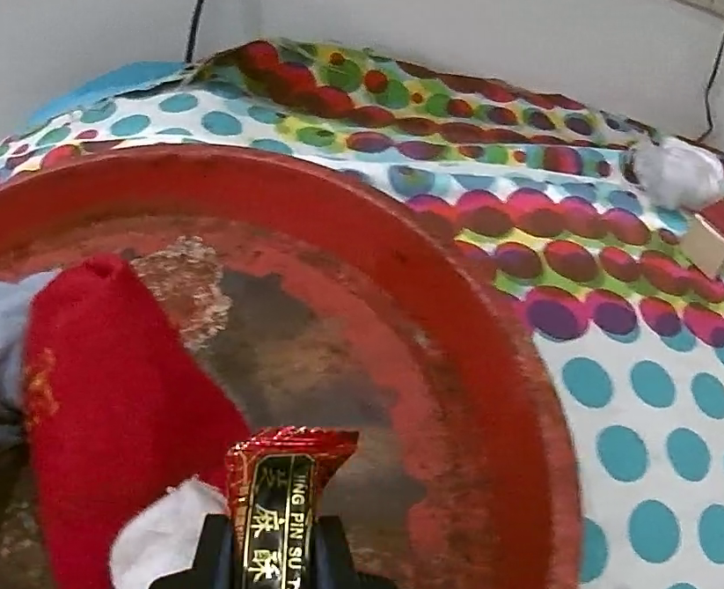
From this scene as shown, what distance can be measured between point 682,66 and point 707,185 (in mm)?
126

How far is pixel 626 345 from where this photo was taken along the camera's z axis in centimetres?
22.4

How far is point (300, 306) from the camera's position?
0.22 m

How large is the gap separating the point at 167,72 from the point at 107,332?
0.788 ft

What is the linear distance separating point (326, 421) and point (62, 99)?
30.0cm

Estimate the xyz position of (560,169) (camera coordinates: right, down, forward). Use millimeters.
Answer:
(123, -79, 310)

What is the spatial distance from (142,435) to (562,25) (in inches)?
14.64

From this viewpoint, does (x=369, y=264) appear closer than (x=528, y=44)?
Yes

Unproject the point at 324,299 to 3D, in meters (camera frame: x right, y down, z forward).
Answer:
(-0.016, 0.002, 0.227)

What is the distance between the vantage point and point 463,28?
348mm

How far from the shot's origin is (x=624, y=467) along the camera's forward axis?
0.598 ft

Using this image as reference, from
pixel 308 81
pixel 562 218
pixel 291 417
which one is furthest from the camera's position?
pixel 308 81

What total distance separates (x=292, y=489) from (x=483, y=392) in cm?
9.1

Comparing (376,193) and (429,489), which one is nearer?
(429,489)

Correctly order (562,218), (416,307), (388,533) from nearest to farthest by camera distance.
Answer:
1. (388,533)
2. (416,307)
3. (562,218)

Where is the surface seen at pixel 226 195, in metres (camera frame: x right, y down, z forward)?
(-0.063, -0.048, 0.250)

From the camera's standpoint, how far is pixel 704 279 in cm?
26.2

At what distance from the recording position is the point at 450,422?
0.623 ft

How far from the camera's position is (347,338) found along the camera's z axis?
0.702ft

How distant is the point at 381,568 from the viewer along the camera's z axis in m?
0.15

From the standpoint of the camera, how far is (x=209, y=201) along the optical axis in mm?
254

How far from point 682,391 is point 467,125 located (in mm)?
215

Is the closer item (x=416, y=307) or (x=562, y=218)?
(x=416, y=307)
